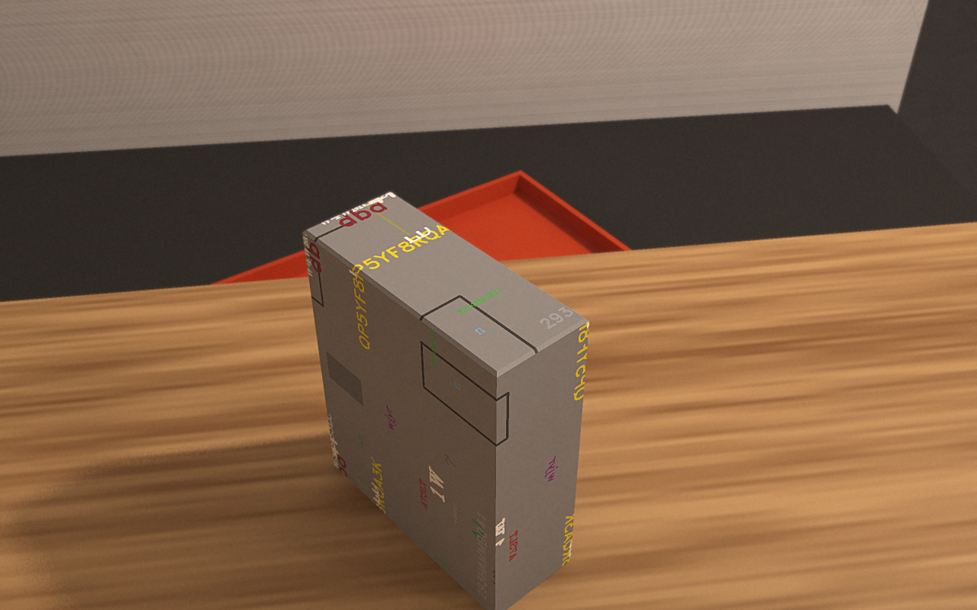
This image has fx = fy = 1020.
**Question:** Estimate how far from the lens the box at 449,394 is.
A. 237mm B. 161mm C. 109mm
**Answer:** A

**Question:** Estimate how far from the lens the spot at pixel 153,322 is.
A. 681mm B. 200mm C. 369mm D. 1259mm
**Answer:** C

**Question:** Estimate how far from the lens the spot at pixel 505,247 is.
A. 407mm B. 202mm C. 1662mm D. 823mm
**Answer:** D

